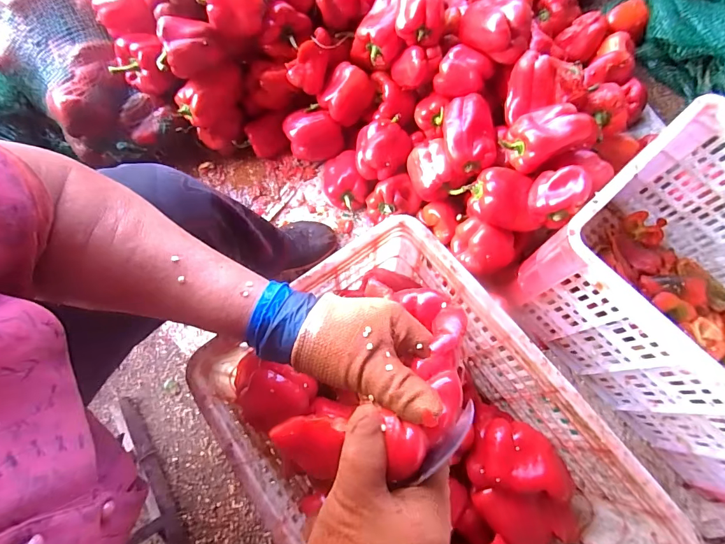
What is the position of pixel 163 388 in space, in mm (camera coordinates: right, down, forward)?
(-367, 215, 745)

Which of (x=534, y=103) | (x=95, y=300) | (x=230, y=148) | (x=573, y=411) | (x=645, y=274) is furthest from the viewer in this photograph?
(x=230, y=148)

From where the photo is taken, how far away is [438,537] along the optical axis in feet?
0.791

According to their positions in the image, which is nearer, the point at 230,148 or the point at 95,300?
the point at 95,300

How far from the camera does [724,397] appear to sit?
0.498 meters

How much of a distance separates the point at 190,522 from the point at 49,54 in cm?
85.7

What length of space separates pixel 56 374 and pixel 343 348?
0.175 meters

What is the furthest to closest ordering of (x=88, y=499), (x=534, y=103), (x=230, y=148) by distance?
1. (x=230, y=148)
2. (x=534, y=103)
3. (x=88, y=499)

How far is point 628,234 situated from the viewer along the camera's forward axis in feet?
2.692

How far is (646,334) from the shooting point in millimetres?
542

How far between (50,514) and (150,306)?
0.131 metres

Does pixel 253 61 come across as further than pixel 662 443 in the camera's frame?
Yes

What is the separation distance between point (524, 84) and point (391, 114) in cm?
24.4

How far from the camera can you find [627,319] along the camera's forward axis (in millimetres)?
546

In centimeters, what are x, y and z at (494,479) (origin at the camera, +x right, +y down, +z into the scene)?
(18.3, 28.8, 56.0)

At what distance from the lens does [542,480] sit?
54.0cm

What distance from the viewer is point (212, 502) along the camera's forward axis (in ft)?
2.255

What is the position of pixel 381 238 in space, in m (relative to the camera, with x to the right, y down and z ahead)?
(0.025, -0.045, 0.547)

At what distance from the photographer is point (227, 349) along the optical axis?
0.511 meters

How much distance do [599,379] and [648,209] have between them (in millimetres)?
356

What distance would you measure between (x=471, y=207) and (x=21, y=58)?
0.850 metres

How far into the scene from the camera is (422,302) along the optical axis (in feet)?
1.080

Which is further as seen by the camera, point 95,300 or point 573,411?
point 573,411
